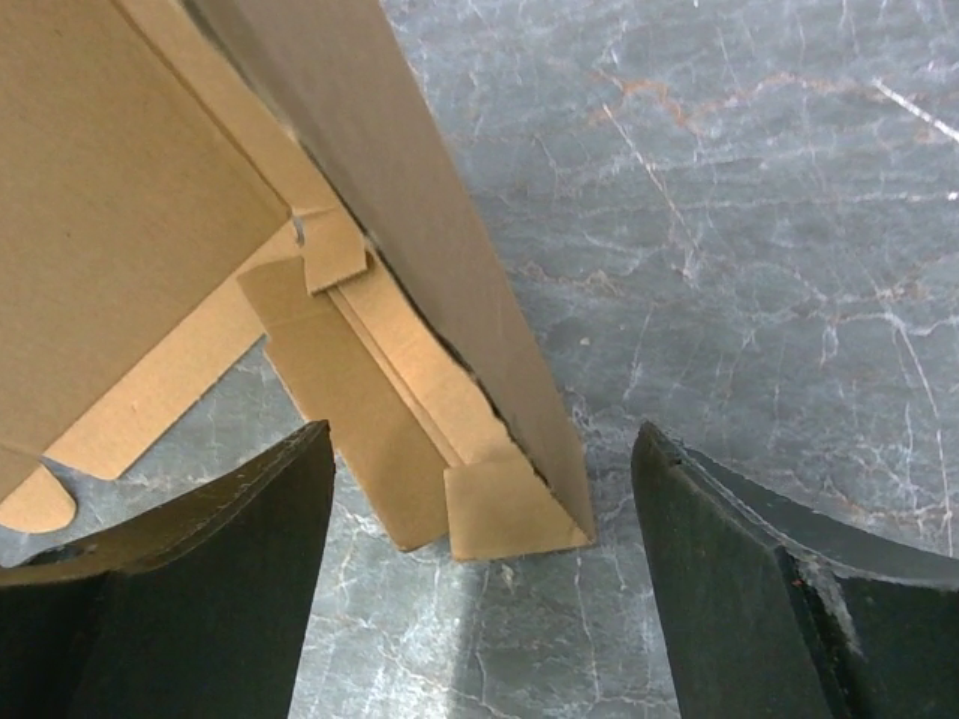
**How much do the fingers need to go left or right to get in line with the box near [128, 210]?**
Around 109 millimetres left.

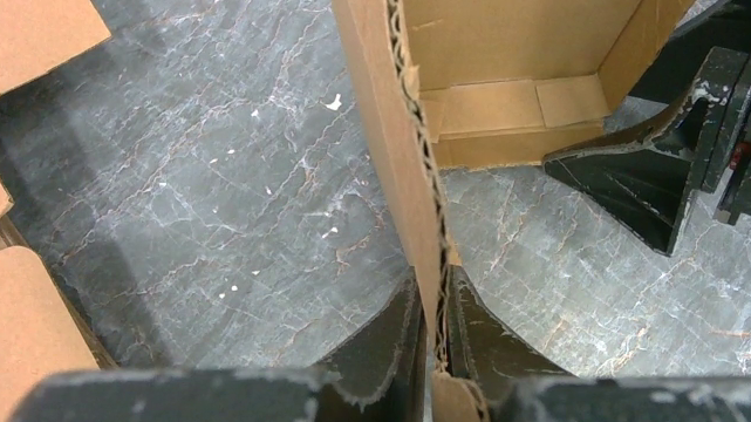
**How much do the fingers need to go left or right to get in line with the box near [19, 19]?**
Around 197 millimetres left.

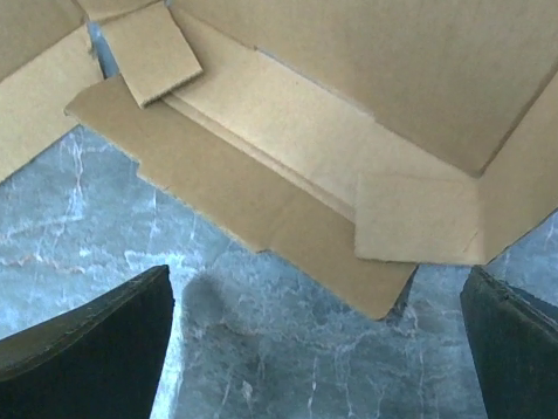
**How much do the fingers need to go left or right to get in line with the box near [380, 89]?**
Around 20 millimetres right.

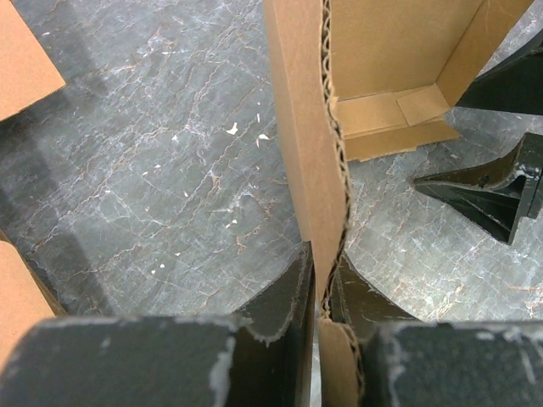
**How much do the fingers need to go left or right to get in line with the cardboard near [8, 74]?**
Around 201 millimetres left.

